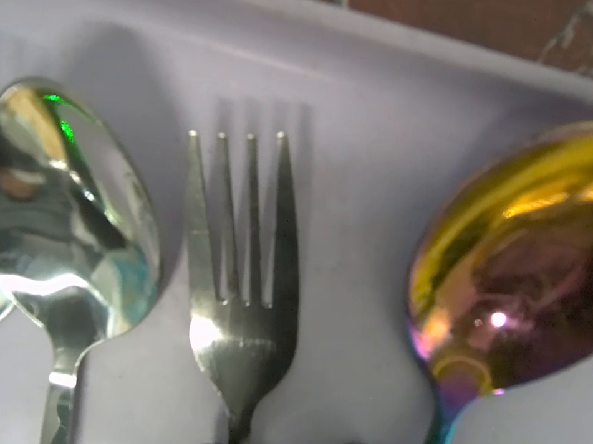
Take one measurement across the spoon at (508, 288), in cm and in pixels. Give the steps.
Real span ≈ 3.5 cm
Edge pixels: (440, 213), (574, 362)
Span in pixels = √((574 - 440)² + (362 - 213)²) = 200 px
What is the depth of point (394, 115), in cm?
7.7
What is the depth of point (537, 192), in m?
0.06
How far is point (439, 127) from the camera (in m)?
0.08
